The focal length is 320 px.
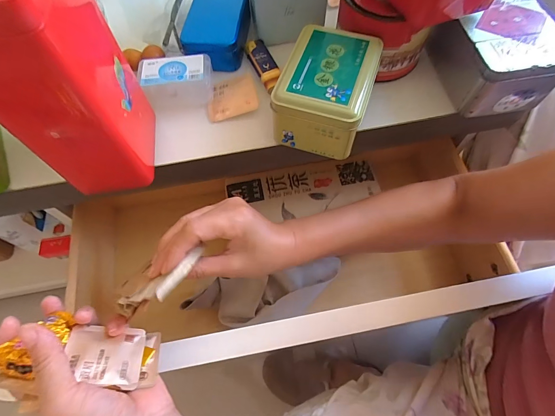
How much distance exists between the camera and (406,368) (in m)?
0.461

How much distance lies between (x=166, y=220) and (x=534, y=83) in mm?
517

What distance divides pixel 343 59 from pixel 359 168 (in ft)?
0.785

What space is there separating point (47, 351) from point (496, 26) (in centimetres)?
46.4

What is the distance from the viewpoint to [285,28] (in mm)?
408

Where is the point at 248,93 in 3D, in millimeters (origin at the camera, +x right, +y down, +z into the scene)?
(-32, -125, 346)

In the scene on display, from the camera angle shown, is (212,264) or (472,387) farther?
(472,387)

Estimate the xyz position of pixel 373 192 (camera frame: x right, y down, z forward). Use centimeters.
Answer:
(14.7, -2.4, 48.8)

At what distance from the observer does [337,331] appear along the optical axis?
309mm

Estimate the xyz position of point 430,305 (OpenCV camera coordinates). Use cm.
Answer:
(14.9, 9.5, 31.4)

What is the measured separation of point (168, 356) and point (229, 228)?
0.142 meters

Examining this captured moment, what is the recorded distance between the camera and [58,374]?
20.7 cm

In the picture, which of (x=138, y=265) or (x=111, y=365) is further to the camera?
(x=138, y=265)

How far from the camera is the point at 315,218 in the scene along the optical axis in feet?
1.102

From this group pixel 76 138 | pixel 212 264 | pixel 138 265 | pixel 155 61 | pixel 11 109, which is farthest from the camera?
pixel 138 265

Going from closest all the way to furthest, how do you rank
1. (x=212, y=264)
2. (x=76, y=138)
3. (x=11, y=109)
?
(x=11, y=109) < (x=76, y=138) < (x=212, y=264)

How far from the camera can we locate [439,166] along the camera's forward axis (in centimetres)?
50.8

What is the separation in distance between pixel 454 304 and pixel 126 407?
0.962 ft

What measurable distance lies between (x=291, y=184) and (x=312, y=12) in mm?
229

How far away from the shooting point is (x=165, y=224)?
552mm

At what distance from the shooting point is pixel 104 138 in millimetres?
244

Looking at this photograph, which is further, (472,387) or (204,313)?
(204,313)

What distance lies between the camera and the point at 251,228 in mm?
275
